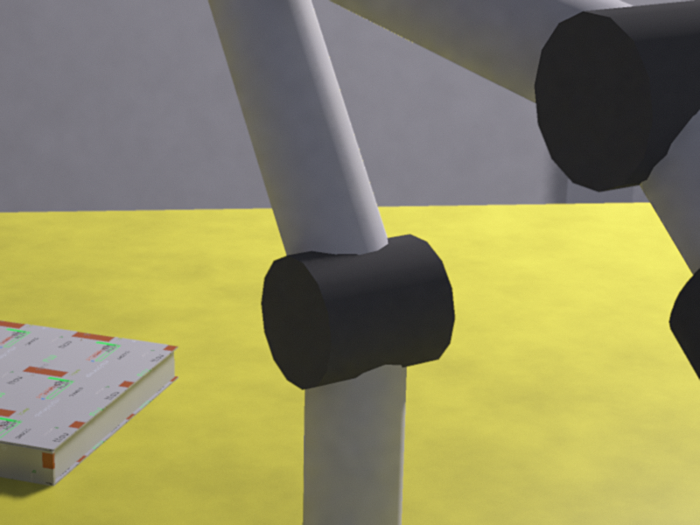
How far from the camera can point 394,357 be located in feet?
2.346

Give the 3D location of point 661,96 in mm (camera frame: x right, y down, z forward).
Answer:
(95, -51, 519)

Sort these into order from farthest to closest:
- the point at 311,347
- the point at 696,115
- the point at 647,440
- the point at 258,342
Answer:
1. the point at 258,342
2. the point at 647,440
3. the point at 311,347
4. the point at 696,115

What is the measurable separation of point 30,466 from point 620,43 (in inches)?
19.27

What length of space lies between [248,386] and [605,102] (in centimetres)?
54.0

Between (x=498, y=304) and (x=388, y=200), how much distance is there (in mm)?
2239

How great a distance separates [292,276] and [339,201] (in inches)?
1.51

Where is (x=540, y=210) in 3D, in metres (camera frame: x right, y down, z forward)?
(0.159, -0.044, 1.417)

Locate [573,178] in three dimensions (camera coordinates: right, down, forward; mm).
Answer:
(73, -28, 554)

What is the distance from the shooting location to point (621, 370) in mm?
1079

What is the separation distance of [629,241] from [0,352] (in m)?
0.538

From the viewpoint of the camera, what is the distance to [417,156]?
133.50 inches

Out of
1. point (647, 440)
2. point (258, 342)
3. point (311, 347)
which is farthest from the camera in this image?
point (258, 342)

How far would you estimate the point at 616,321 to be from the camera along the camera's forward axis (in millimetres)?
1165

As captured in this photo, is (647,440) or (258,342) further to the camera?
(258,342)

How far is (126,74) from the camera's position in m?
3.402

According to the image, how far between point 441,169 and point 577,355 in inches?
90.80

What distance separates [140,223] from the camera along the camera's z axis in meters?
1.356

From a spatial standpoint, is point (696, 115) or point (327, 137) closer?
point (696, 115)

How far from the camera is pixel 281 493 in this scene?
0.901m

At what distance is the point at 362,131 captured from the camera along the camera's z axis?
11.113 feet

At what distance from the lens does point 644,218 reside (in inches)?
55.19
